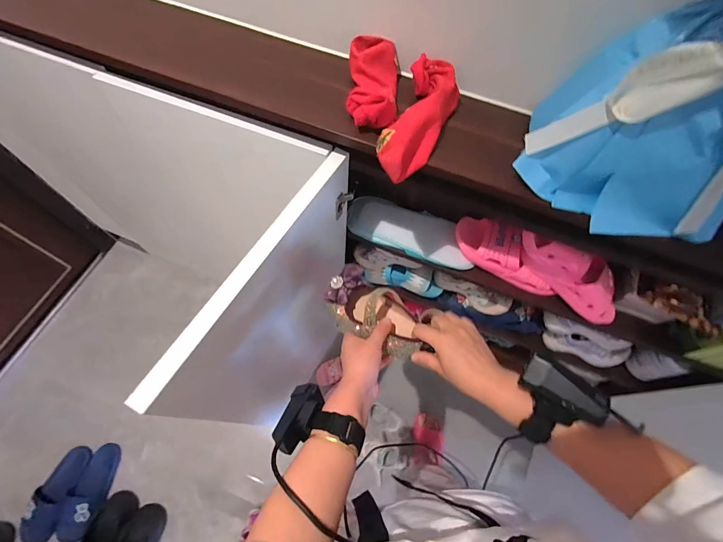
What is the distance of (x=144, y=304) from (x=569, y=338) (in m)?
1.425

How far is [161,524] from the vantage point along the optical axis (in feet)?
3.363

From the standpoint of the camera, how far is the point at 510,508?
0.476 meters

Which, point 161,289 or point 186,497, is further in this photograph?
point 161,289

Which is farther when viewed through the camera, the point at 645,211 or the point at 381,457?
the point at 381,457

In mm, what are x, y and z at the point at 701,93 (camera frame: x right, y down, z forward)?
(297, -155, 296)

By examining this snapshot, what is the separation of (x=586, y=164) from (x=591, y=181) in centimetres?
2.3

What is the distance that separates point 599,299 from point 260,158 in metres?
1.068

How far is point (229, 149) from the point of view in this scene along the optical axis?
1126 millimetres

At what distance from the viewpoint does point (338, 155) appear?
19.68 inches

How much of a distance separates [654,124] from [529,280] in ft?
1.245

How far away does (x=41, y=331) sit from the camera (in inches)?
48.80

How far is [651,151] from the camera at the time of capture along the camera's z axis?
34.9 centimetres

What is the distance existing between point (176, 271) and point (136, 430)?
595 mm

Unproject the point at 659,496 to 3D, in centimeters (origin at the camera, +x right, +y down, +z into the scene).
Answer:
(24.5, 18.5, 27.7)

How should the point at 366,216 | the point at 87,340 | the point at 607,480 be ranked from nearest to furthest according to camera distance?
the point at 607,480 < the point at 366,216 < the point at 87,340

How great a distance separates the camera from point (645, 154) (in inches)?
13.92

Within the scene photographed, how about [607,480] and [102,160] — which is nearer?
[607,480]

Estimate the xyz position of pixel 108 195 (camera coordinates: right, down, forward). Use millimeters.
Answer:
(-888, -264, 1164)

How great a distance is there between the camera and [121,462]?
109.2 centimetres

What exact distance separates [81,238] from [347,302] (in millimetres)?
1385

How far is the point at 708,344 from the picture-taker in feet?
2.002

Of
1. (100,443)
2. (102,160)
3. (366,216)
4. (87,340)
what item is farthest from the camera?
(87,340)
